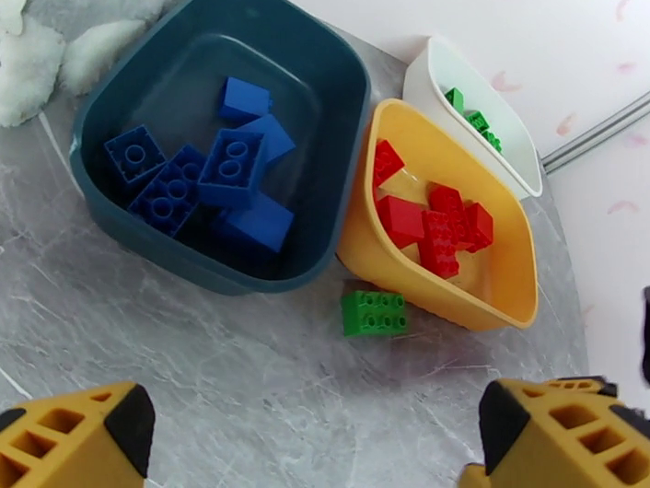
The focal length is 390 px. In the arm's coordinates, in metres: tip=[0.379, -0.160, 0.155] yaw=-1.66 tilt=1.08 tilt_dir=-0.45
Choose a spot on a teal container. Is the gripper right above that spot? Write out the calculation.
Teal container: pixel (236, 29)
Going straight down, the gripper lands at: (183, 399)
Gap right in the image ≈ -0.011 m (as if seen from straight overhead; perspective puts the point's pixel right of the landing spot)
Gap up in the image ≈ 0.300 m
Image right, in the arm's axes = (cos(yaw), sin(yaw)) = (cos(-1.66), sin(-1.66)) = (-0.089, -0.996)
Image up, in the arm's axes = (-sin(yaw), cos(yaw)) = (0.996, -0.089)
Move = gap right * image right + gap up * image up = -0.011 * (-0.089, -0.996) + 0.300 * (0.996, -0.089) = (0.300, -0.016) m
New position = tip + move = (0.379, -0.160) + (0.300, -0.016) = (0.679, -0.176) m
Length of the move = sqrt(0.300^2 + (-0.016)^2) = 0.300 m
Lined up (within 0.02 m)? 0.300 >= 0.02, so no
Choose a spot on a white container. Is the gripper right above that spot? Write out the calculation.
White container: pixel (420, 92)
Going straight down, the gripper lands at: (183, 399)
Gap right in the image ≈ 0.203 m
Gap up in the image ≈ 0.321 m
Image right, in the arm's axes = (cos(yaw), sin(yaw)) = (cos(-1.66), sin(-1.66)) = (-0.089, -0.996)
Image up, in the arm's axes = (-sin(yaw), cos(yaw)) = (0.996, -0.089)
Move = gap right * image right + gap up * image up = 0.203 * (-0.089, -0.996) + 0.321 * (0.996, -0.089) = (0.302, -0.231) m
New position = tip + move = (0.379, -0.160) + (0.302, -0.231) = (0.681, -0.391) m
Length of the move = sqrt(0.302^2 + (-0.231)^2) = 0.380 m
Lined up (within 0.02 m)? 0.380 >= 0.02, so no
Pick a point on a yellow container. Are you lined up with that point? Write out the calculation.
Yellow container: pixel (507, 298)
Going straight down, the gripper lands at: (183, 399)
Gap right in the image ≈ 0.316 m
Gap up in the image ≈ 0.100 m
Image right, in the arm's axes = (cos(yaw), sin(yaw)) = (cos(-1.66), sin(-1.66)) = (-0.089, -0.996)
Image up, in the arm's axes = (-sin(yaw), cos(yaw)) = (0.996, -0.089)
Move = gap right * image right + gap up * image up = 0.316 * (-0.089, -0.996) + 0.100 * (0.996, -0.089) = (0.071, -0.324) m
New position = tip + move = (0.379, -0.160) + (0.071, -0.324) = (0.450, -0.484) m
Length of the move = sqrt(0.071^2 + (-0.324)^2) = 0.332 m
Lined up (within 0.02 m)? 0.332 >= 0.02, so no
